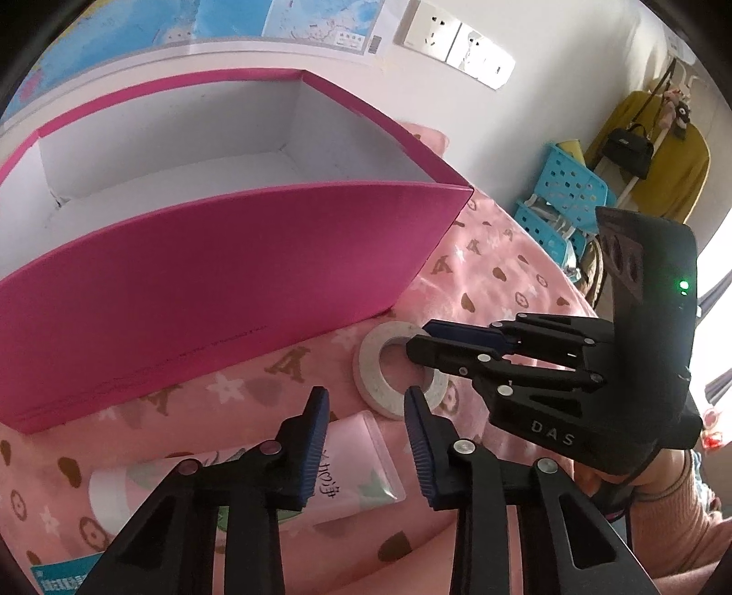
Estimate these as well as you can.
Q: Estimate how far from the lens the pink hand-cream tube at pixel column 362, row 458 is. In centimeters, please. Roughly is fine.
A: 12 centimeters
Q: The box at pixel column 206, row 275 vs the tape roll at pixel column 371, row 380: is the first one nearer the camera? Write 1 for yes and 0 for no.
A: 1
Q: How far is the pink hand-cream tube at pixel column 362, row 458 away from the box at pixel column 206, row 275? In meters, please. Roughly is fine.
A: 0.10 meters
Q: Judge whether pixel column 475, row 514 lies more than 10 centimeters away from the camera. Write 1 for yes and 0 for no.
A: 0
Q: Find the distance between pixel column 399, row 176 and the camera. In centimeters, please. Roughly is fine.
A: 15 centimeters
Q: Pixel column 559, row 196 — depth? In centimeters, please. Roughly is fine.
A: 60 centimeters
